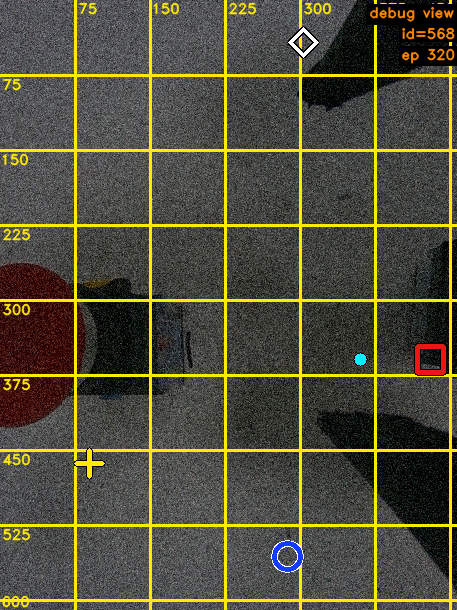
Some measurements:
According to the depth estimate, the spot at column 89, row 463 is 0.163 metres from the camera.
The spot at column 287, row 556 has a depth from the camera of 0.140 metres.
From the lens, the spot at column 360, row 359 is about 0.141 metres away.
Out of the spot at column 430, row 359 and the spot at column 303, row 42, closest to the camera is the spot at column 430, row 359.
